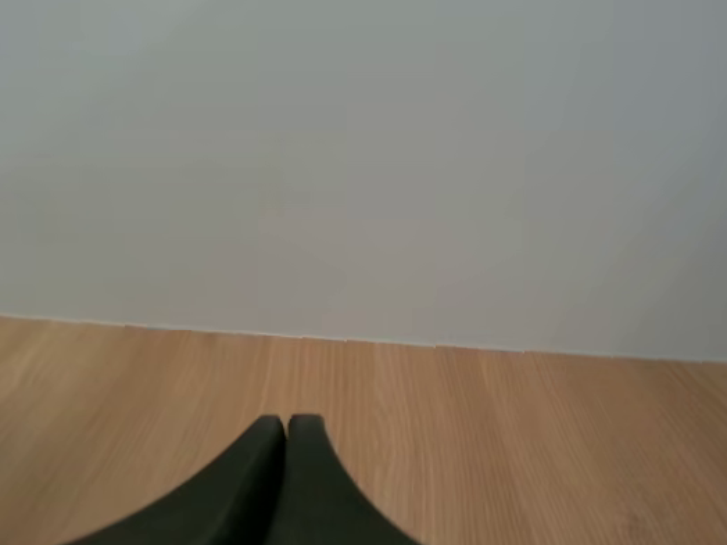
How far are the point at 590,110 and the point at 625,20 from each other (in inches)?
2.10

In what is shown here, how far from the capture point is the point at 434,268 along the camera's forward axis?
1.327 feet

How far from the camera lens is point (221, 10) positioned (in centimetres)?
32.6

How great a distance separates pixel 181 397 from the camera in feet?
1.176

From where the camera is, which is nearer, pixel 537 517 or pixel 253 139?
pixel 537 517

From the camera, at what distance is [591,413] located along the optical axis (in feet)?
1.233

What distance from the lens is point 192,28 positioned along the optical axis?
331 mm

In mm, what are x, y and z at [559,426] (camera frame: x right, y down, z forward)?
(132, 104, 361)

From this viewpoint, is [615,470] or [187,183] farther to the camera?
[187,183]

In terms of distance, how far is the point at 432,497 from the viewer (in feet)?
0.981

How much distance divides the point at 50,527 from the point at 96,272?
203mm

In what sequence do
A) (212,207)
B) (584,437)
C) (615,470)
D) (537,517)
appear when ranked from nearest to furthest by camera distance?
1. (537,517)
2. (615,470)
3. (584,437)
4. (212,207)

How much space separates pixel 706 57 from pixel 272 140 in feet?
0.908

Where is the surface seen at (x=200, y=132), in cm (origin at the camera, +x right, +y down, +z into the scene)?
(-10.9, -9.4, 36.0)

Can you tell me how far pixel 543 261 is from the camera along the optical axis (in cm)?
40.1

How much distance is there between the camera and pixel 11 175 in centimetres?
37.5

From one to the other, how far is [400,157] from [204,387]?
209 millimetres

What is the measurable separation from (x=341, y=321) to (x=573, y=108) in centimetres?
22.3

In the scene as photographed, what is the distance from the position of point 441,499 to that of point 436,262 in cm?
17.1

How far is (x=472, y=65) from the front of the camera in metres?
0.340

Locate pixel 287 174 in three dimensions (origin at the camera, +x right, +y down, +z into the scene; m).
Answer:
(-0.052, -0.068, 0.373)

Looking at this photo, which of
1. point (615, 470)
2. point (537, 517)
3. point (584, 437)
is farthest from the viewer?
point (584, 437)

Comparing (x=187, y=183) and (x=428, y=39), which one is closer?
(x=428, y=39)
